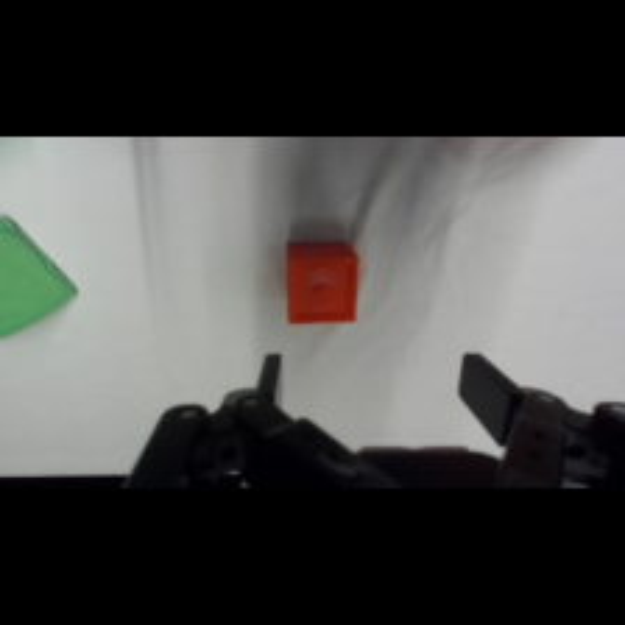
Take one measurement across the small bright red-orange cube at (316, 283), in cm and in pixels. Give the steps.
Actual size ≈ 5.3 cm
Opposite edges: (288, 283), (355, 283)
Size in pixels = 355 - 288 = 67 px
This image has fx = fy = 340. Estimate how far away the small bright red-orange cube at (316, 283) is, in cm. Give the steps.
Depth = focal length × actual size / size in pixels = 340 × 5.3 / 67 = 26.9 cm
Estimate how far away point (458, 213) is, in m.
0.30
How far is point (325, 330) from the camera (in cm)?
33.8
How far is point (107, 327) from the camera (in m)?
0.32
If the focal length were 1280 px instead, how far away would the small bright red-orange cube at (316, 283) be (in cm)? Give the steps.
Depth = focal length × actual size / size in pixels = 1280 × 5.3 / 67 = 101.3 cm
